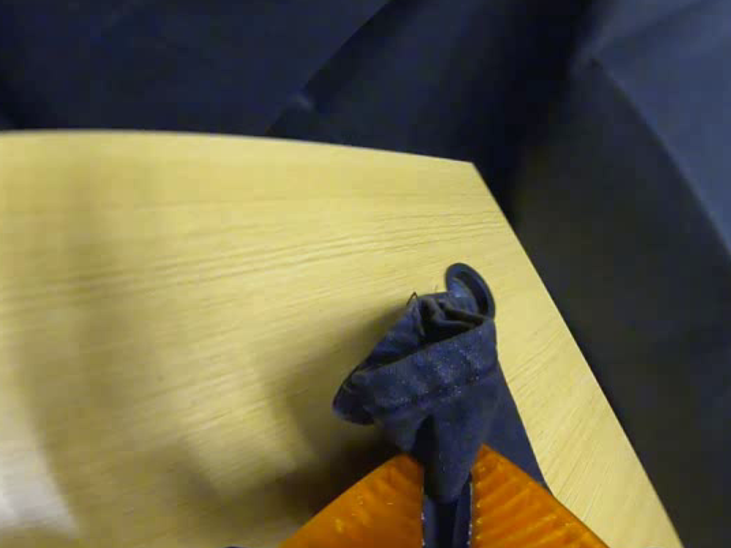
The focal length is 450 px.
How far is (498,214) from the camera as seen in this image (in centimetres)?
41.8

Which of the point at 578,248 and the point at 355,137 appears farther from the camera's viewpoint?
the point at 355,137

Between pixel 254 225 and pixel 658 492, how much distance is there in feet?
1.65

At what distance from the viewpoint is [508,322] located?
0.33 metres

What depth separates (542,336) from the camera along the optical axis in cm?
35.6

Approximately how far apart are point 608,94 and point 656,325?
0.25 metres

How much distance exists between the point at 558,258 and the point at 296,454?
32.9 cm

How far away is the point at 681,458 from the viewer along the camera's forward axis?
328mm

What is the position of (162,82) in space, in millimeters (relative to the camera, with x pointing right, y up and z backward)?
(-269, 267, -462)

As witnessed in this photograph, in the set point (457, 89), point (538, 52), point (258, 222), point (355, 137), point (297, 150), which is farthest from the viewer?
point (355, 137)

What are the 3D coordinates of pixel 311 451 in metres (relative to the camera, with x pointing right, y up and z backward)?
(-0.027, -0.087, -0.176)

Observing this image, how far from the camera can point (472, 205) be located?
39.2cm

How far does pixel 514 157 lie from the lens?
0.40 m

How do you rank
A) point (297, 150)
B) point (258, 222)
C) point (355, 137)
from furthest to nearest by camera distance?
point (355, 137) > point (297, 150) > point (258, 222)

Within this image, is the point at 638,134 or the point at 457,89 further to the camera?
the point at 457,89

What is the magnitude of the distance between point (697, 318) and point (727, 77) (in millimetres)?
254

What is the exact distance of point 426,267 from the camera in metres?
0.30

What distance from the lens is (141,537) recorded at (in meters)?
0.11

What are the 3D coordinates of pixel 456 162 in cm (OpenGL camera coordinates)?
(8.8, 12.8, -42.1)

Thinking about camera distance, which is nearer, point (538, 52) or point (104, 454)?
point (104, 454)

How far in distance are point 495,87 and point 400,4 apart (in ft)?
0.49

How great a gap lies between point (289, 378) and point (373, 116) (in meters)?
0.41

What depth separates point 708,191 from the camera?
279mm
